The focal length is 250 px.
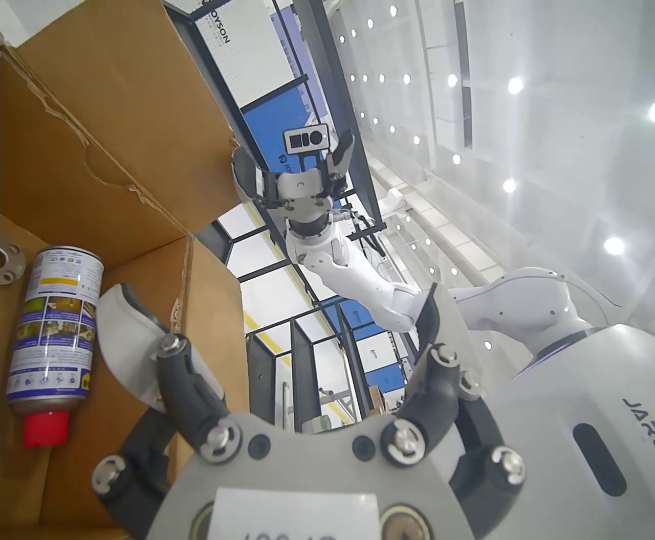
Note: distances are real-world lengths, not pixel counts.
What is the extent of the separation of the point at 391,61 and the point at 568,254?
4860 millimetres

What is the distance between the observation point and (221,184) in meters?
0.292

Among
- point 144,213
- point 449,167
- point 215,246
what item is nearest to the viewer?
point 144,213

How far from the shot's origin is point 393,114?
5351 millimetres

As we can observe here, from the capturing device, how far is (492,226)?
4.995m

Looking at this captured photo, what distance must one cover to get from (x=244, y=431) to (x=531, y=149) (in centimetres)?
578.8

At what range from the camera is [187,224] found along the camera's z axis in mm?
315

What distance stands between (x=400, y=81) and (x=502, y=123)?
2097mm

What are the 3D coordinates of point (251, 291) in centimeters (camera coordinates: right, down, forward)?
(-62.5, 16.9, 249.7)

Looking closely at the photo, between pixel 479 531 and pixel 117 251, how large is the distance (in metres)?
0.386

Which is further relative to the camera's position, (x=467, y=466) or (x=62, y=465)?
(x=62, y=465)

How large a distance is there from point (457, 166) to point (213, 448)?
6.170 metres

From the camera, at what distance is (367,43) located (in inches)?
177.07

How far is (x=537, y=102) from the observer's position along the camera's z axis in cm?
349.5

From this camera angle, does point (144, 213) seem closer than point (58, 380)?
No

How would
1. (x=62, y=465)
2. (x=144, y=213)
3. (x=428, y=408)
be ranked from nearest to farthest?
(x=428, y=408), (x=62, y=465), (x=144, y=213)

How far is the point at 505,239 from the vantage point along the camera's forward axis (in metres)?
4.834

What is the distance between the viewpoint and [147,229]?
293 millimetres

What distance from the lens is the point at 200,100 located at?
0.726 ft

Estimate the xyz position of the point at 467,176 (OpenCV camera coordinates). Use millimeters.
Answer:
(3195, -2037, 4940)

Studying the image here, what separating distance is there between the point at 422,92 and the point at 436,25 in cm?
101.7

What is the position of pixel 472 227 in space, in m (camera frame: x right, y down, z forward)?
(3.432, -1.019, 5.167)

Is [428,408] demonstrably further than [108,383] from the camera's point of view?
No
